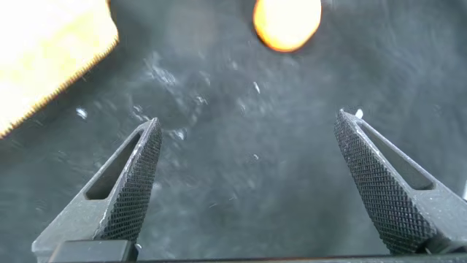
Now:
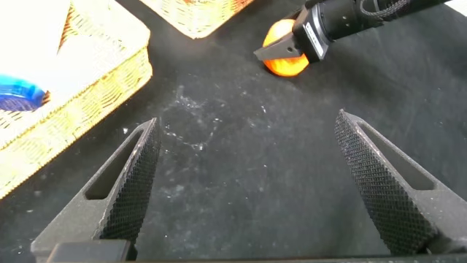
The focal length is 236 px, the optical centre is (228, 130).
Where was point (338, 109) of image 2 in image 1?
[339, 89]
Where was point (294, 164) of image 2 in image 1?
[288, 153]
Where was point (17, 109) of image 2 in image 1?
out of view
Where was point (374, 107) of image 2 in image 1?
[376, 87]
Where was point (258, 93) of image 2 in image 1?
[250, 66]
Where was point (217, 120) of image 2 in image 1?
[199, 99]
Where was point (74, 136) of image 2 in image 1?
[7, 121]
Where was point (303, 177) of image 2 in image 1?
[298, 169]
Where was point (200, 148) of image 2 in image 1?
[179, 135]
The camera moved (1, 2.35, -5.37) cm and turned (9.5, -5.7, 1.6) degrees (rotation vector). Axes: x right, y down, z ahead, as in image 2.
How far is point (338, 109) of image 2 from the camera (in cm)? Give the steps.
Same point in image 1: (339, 89)
Lens distortion: small
With the camera's turn undone = (339, 89) rotated by (-9.5, 5.7, -1.6) degrees = (366, 124)
Disparity in x = 366 − 338 = 28 px
Pixels from centre = 366 − 228 = 138 px
Depth = (focal length × move right − pixels from centre × move ahead) / disparity = (236 × 1 − 138 × (-5.37)) / 28 = (236 − (-741.06)) / 28 = 977.06 / 28 = 34.9 cm
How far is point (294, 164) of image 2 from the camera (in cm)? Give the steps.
Same point in image 1: (288, 153)
Lens distortion: small
With the camera's turn undone = (288, 153) rotated by (-9.5, 5.7, -1.6) degrees = (317, 193)
Disparity in y = 193 − 164 = 29 px
Pixels from centre = 193 − 130 = 63 px
Depth = (focal length × move down − pixels from centre × move ahead) / disparity = (236 × 2.35 − 63 × (-5.37)) / 29 = (554.6 − (-338.31)) / 29 = 892.91 / 29 = 30.8 cm
